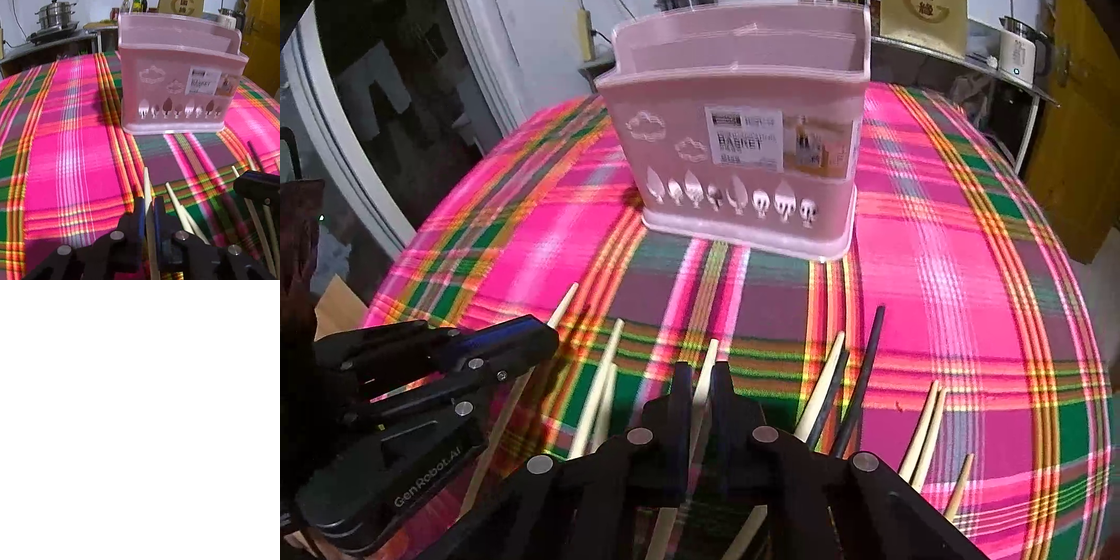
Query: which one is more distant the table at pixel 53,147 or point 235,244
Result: The table at pixel 53,147 is farther.
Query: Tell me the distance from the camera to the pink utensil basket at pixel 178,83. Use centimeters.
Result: It's about 17.2 cm away.
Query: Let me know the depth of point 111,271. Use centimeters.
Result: About 5.6 cm from the camera.
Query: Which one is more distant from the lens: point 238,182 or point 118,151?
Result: Point 118,151 is the farther one.
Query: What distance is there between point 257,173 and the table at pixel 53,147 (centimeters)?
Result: About 22.3 cm.
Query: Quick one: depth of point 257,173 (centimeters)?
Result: About 12.2 cm from the camera.
